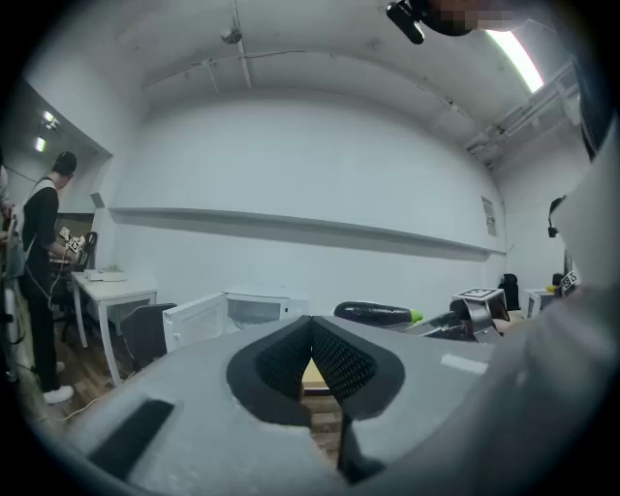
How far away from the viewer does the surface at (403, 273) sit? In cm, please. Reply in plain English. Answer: Roughly 118.2 cm from the viewpoint.
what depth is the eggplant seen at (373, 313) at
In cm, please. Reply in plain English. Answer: Maybe 22.2 cm.
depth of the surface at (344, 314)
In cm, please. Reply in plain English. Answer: It's 22.9 cm away.
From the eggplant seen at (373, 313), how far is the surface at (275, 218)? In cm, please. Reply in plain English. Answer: I'd say 96.3 cm.
